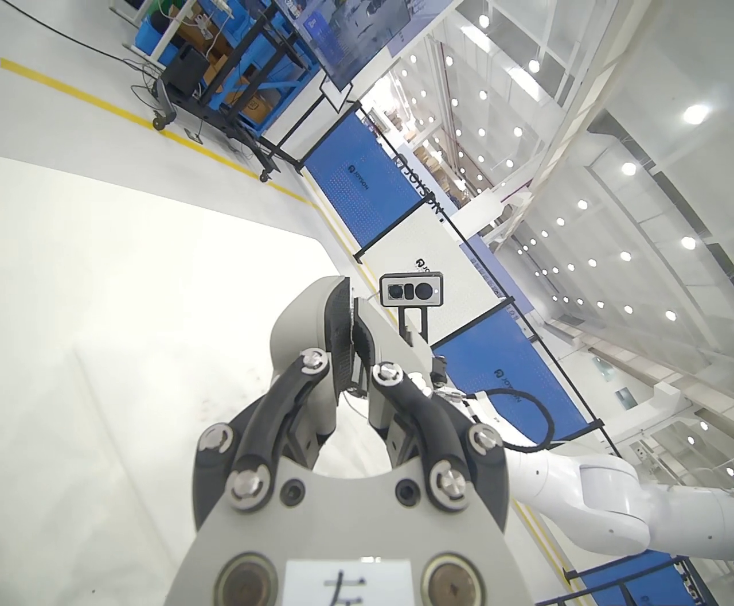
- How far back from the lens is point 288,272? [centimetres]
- I'd estimate 54.8 centimetres.
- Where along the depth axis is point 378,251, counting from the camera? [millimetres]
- It's roughly 3303 millimetres from the lens.
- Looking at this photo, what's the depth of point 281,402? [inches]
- Its depth is about 3.1 inches.
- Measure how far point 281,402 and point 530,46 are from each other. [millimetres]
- approx 5608 millimetres
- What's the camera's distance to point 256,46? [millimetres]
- I'd estimate 1974 millimetres.
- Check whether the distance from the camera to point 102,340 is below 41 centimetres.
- yes
